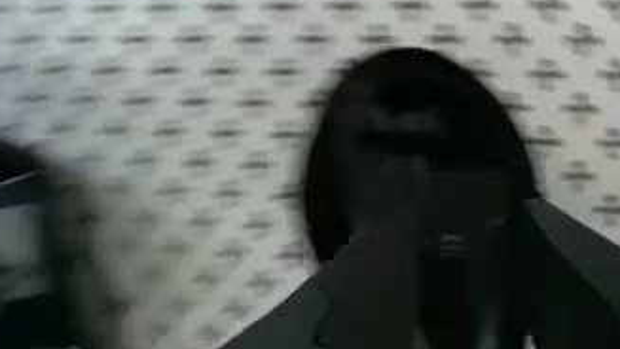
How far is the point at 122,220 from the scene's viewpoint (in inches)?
7.00

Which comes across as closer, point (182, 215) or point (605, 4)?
point (605, 4)

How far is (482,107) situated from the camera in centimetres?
13.1

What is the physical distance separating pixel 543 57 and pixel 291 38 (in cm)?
6.0

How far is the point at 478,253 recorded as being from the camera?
127 millimetres

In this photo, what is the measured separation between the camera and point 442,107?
0.437 feet

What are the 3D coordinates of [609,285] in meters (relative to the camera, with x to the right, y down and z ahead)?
(0.035, 0.013, 0.069)

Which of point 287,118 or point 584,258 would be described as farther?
point 287,118

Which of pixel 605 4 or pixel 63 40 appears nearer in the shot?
pixel 605 4

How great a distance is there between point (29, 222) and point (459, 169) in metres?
0.108

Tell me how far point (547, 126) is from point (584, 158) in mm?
12

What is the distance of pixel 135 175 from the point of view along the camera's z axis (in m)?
0.173

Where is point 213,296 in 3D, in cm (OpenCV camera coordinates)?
(-2.5, 3.2, 17.4)

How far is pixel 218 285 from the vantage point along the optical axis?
173mm

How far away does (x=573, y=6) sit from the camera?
127 millimetres

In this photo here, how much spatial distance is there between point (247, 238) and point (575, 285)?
0.105 m

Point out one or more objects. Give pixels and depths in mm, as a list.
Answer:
- drop plate (416, 141): 135 mm

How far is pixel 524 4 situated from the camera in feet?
0.429
